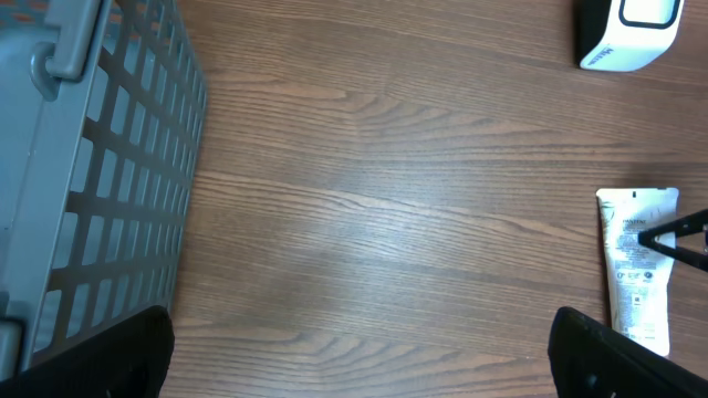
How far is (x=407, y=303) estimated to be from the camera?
16.26 inches

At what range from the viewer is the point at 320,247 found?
412mm

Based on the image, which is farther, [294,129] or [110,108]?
[294,129]

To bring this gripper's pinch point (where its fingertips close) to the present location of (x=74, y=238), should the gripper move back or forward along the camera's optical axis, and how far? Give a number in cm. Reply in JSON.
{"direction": "forward", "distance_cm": 7.7}

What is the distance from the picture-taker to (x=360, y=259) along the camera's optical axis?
41.4 cm

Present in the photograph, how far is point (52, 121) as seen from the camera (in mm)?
160

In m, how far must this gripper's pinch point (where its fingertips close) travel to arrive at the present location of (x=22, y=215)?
0.16

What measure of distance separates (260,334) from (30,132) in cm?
33.8

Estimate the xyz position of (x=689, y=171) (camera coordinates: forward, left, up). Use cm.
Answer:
(46.9, -44.0, 3.7)

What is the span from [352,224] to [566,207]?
0.885 feet

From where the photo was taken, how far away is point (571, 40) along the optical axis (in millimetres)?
476

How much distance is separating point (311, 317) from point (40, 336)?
26.8cm

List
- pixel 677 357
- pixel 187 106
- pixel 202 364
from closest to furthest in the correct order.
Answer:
pixel 187 106 → pixel 202 364 → pixel 677 357

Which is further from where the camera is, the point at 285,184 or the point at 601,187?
the point at 601,187

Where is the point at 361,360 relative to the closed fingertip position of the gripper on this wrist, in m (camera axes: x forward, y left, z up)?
(0.306, -0.006, -0.147)

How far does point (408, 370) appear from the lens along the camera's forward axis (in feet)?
1.33

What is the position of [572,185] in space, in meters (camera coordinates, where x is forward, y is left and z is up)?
(0.450, -0.273, 0.019)

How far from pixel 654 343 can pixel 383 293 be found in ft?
1.04

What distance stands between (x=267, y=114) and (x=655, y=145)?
0.50 metres

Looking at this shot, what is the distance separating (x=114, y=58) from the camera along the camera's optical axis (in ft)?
0.61

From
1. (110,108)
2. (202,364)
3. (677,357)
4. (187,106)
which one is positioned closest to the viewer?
(110,108)

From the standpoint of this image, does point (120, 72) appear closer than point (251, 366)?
Yes

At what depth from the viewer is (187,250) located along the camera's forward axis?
0.40 meters

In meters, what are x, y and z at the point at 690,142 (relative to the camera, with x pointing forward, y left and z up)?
(0.474, -0.446, 0.077)

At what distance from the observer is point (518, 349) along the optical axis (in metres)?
0.42

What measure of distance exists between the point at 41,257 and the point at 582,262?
0.51 meters

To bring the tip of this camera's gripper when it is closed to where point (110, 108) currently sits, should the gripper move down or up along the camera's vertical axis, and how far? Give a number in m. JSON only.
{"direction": "up", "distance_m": 0.082}
